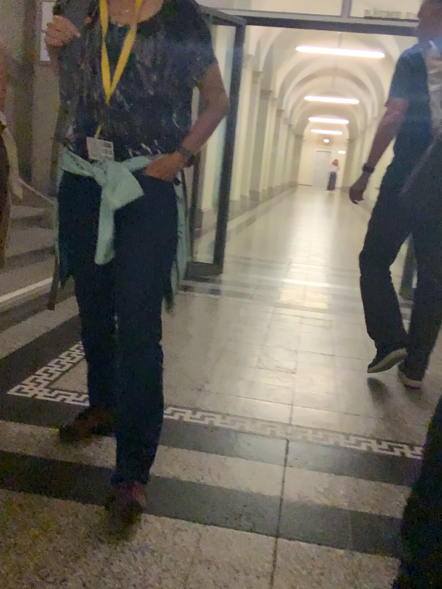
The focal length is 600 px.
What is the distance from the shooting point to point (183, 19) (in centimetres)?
161

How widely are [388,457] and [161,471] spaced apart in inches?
32.4

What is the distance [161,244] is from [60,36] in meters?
0.64

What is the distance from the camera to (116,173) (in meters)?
1.61

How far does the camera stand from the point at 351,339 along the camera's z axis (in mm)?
3589

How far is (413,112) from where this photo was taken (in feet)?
8.42

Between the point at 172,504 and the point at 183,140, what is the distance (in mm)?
1056

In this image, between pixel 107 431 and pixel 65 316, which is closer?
pixel 107 431

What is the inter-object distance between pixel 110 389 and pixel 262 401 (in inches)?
29.1

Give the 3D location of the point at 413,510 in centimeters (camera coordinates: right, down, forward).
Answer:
(42, 48, 130)

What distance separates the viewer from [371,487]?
1899 mm

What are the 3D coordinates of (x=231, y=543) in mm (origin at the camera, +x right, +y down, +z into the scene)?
(26, 653, 1551)

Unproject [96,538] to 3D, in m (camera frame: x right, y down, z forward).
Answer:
(-0.32, 0.62, 1.51)

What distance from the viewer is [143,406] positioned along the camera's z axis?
173cm

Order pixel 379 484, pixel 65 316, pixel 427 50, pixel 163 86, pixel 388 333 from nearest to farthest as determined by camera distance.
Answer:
pixel 163 86 → pixel 379 484 → pixel 427 50 → pixel 388 333 → pixel 65 316

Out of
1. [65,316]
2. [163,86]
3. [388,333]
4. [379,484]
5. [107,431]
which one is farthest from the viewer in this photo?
[65,316]

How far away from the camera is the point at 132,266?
1.73m

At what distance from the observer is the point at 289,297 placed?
454 cm

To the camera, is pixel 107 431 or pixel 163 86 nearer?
pixel 163 86

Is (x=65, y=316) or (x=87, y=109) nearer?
(x=87, y=109)

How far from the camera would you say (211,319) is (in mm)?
3735

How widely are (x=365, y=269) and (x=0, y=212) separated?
1.78 m

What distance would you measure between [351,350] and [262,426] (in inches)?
48.6
